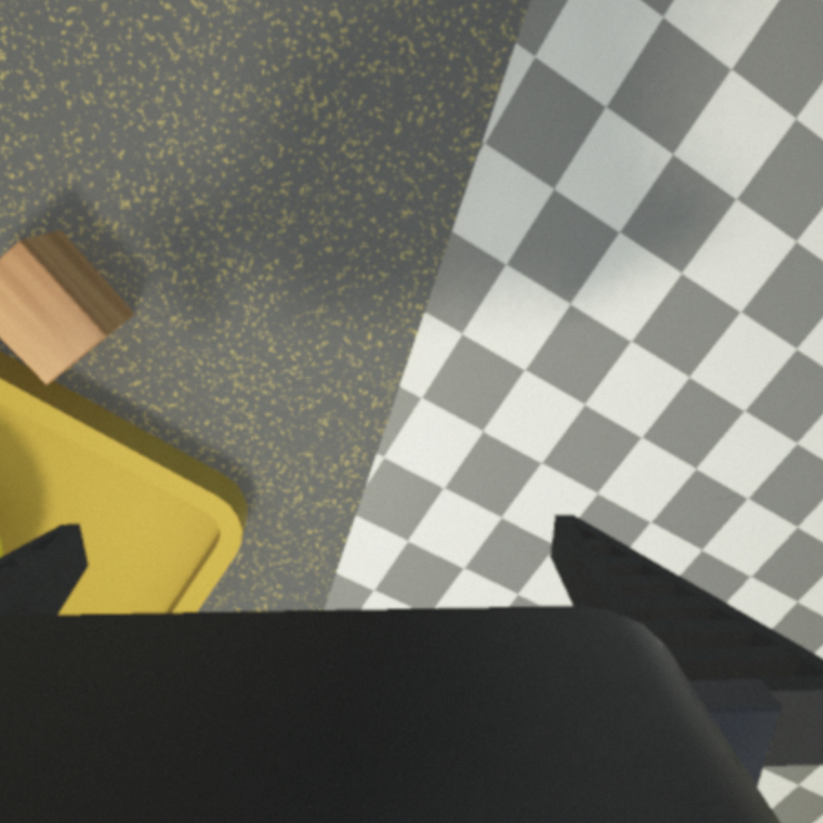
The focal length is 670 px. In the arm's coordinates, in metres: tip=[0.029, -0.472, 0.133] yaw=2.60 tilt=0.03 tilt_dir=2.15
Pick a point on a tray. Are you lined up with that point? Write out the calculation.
Tray: pixel (33, 459)
Going straight down, the gripper lands at: (324, 409)
Gap right in the picture ≈ -0.100 m
Gap up in the picture ≈ -0.015 m
Picture right, in the arm's axes = (cos(yaw), sin(yaw)) = (cos(2.60), sin(2.60)) = (-0.857, 0.516)
Picture up, in the arm's axes = (-sin(yaw), cos(yaw)) = (-0.516, -0.857)
Move = gap right * picture right + gap up * picture up = -0.100 * (-0.857, 0.516) + (-0.015) * (-0.516, -0.857) = (0.093, -0.039) m
Target = tip + move = (0.029, -0.472) + (0.093, -0.039) = (0.122, -0.511) m
Distance to move = sqrt(0.093^2 + (-0.039)^2) = 0.101 m
Lined up (within 0.02 m)? 0.101 >= 0.02, so no
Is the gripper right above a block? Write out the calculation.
Block: pixel (48, 303)
Going straight down, the gripper lands at: (324, 409)
Gap right in the picture ≈ -0.072 m
Gap up in the picture ≈ 0.043 m
Picture right, in the arm's axes = (cos(yaw), sin(yaw)) = (cos(2.60), sin(2.60)) = (-0.857, 0.516)
Picture up, in the arm's axes = (-sin(yaw), cos(yaw)) = (-0.516, -0.857)
Move = gap right * picture right + gap up * picture up = -0.072 * (-0.857, 0.516) + 0.043 * (-0.516, -0.857) = (0.040, -0.074) m
Target = tip + move = (0.029, -0.472) + (0.040, -0.074) = (0.069, -0.546) m
Distance to move = sqrt(0.040^2 + (-0.074)^2) = 0.084 m
Lined up (within 0.02 m)? 0.084 >= 0.02, so no
